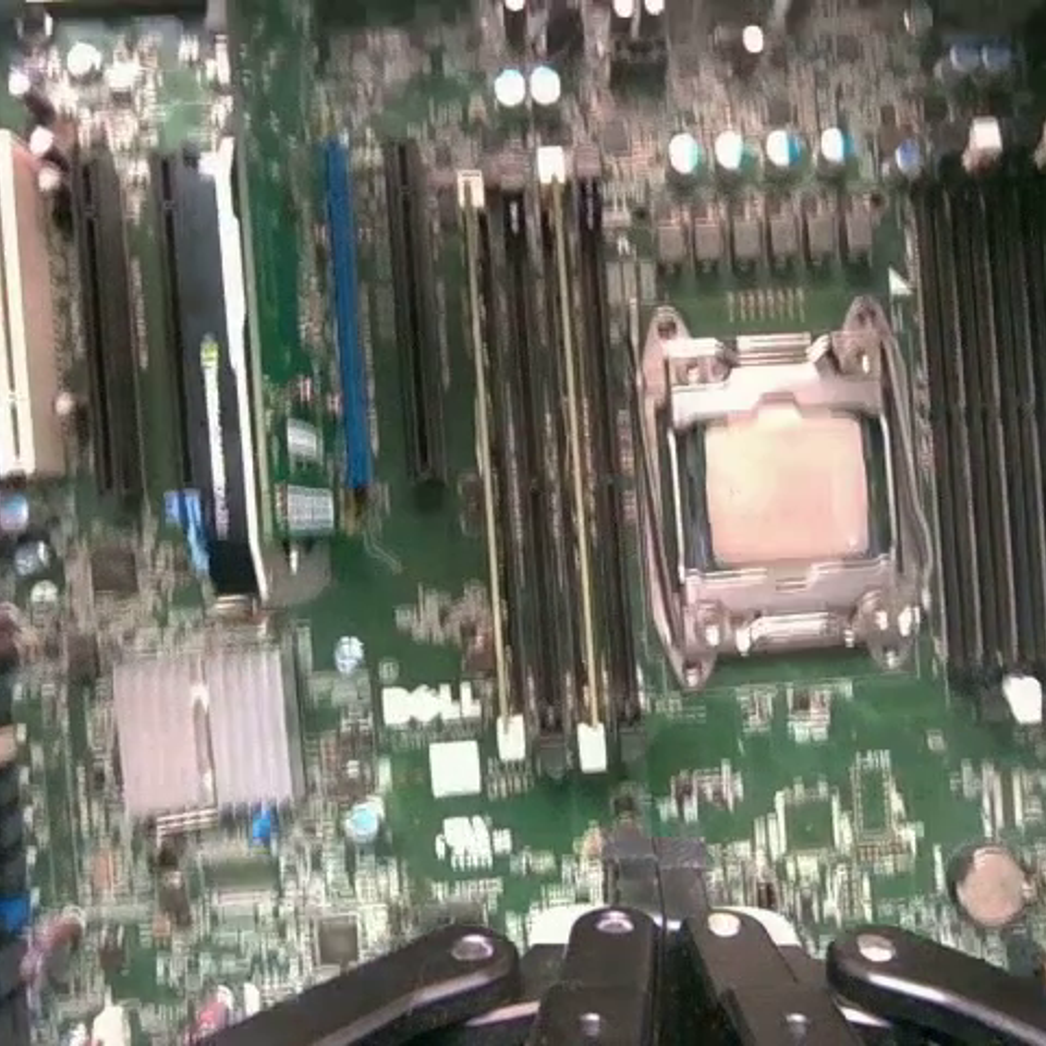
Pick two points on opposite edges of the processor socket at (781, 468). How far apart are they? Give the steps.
True size ~ 8.5 cm
Edge pixels: (773, 336), (793, 647)
Size in pixels = sqrt((793 - 773)**2 + (647 - 336)**2) = 312 px
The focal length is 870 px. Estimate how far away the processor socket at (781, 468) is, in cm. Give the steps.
Distance from the camera = focal length * true size / size in pixels = 870 * 8.5 / 312 = 23.7 cm
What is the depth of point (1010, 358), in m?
0.239
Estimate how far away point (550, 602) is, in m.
0.236
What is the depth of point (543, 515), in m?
0.235
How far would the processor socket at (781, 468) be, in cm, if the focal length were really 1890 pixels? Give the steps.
Distance from the camera = focal length * true size / size in pixels = 1890 * 8.5 / 312 = 51.5 cm
